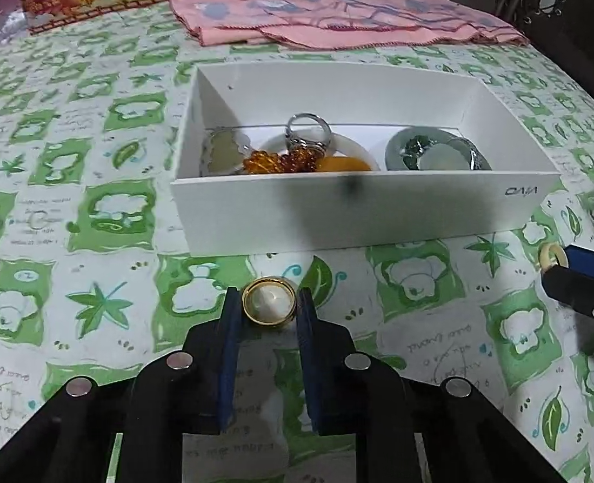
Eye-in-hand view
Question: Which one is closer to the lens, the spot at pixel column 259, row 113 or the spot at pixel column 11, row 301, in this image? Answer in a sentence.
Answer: The spot at pixel column 11, row 301 is nearer the lens.

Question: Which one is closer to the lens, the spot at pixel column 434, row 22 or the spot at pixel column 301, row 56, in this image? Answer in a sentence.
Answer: The spot at pixel column 301, row 56 is nearer the lens.

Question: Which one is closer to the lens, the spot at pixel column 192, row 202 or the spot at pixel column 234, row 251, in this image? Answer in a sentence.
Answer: The spot at pixel column 192, row 202 is nearer the lens.

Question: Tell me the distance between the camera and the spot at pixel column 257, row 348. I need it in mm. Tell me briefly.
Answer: Its depth is about 121 mm.

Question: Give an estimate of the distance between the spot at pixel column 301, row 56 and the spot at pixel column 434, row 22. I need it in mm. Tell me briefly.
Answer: Estimated: 253 mm.

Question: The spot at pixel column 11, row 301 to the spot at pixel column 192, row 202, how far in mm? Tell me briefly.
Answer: It comes to 106 mm.

